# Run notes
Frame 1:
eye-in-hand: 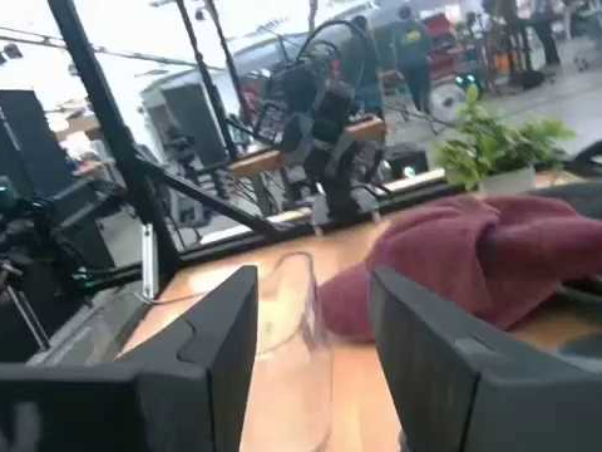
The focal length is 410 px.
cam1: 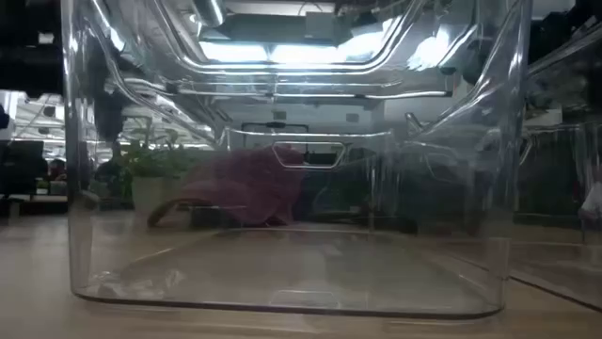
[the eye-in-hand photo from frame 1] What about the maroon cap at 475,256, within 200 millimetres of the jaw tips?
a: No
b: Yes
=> a
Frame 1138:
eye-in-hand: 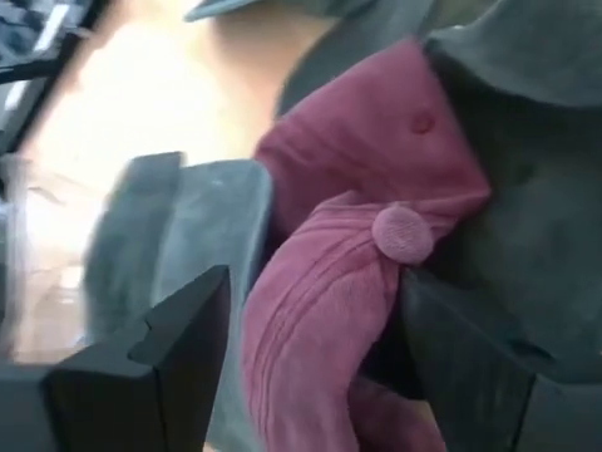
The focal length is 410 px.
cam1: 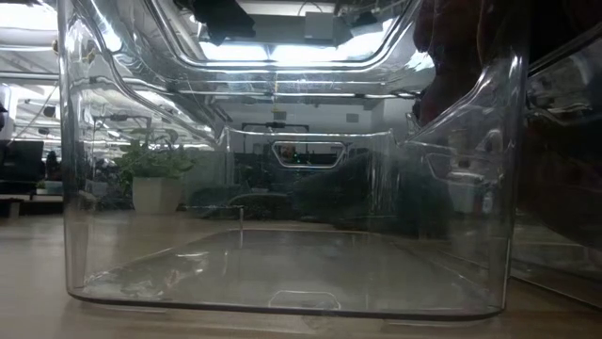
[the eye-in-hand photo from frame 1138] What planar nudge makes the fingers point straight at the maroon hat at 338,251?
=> 8 millimetres to the right, 8 millimetres up.
